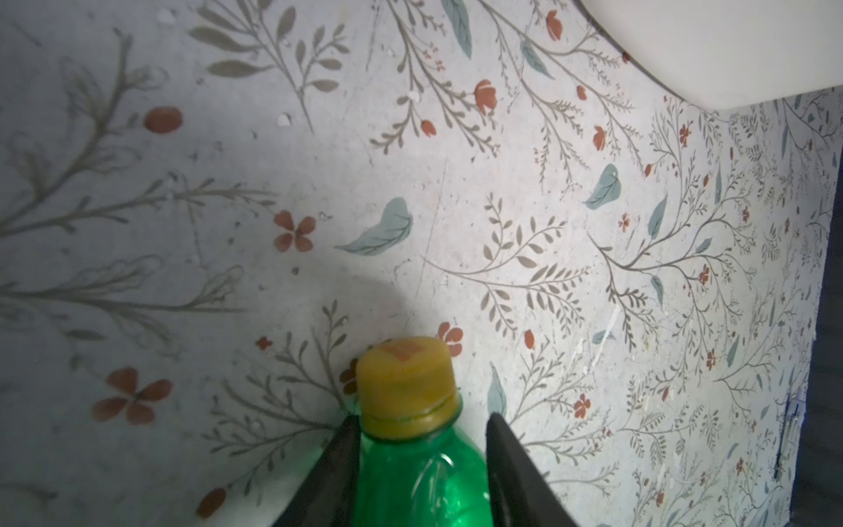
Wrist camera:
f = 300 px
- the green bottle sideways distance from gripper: 1mm right
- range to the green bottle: 82mm
